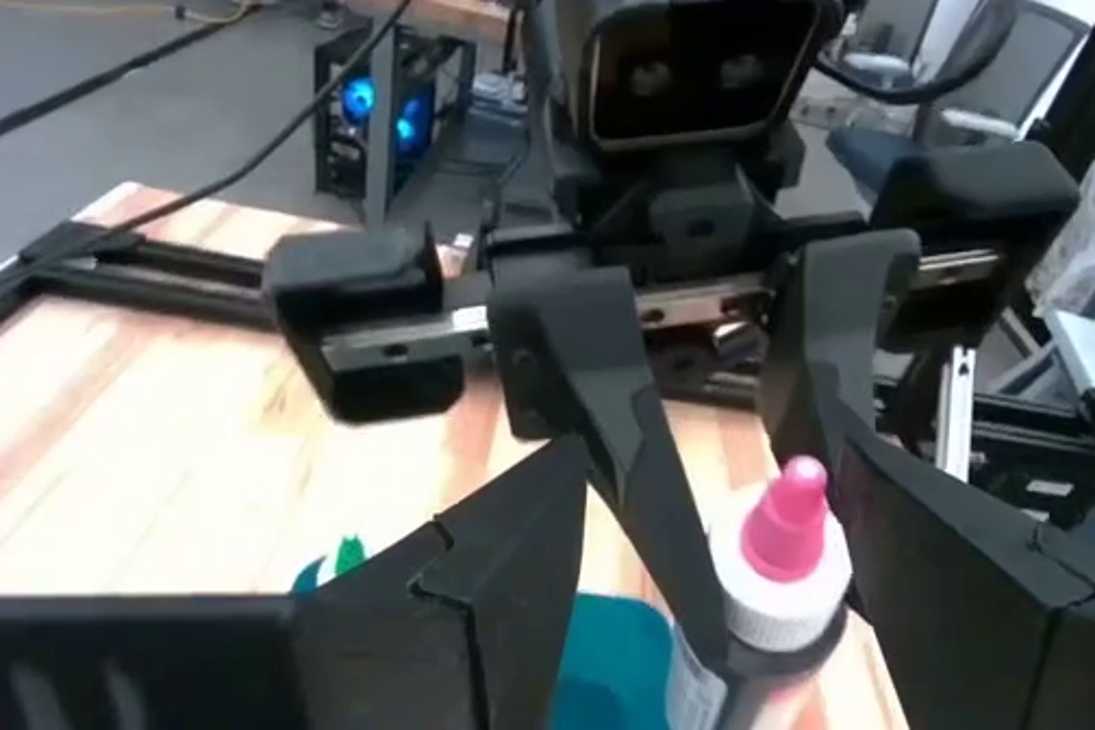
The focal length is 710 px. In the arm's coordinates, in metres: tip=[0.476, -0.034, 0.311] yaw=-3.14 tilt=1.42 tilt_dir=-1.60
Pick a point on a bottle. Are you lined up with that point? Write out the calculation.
Bottle: at (785, 568)
Spot straight below the gripper: (677, 586)
Gap right in the picture ≈ 0.017 m
Gap up in the picture ≈ 0.001 m
Picture right, in the arm's axes = (cos(yaw), sin(yaw)) = (cos(-3.14), sin(-3.14)) = (-1.000, -0.002)
Picture up, in the arm's axes = (-sin(yaw), cos(yaw)) = (0.002, -1.000)
Move = gap right · picture right + gap up · picture up = 0.017 · (-1.000, -0.002) + 0.001 · (0.002, -1.000) = (-0.017, -0.001) m
Target = tip + move = (0.476, -0.034) + (-0.017, -0.001) = (0.459, -0.035) m
Distance to move = √((-0.017)² + (-0.001)²) = 0.017 m
Lined up (within 0.02 m)? 0.017 < 0.02, so yes
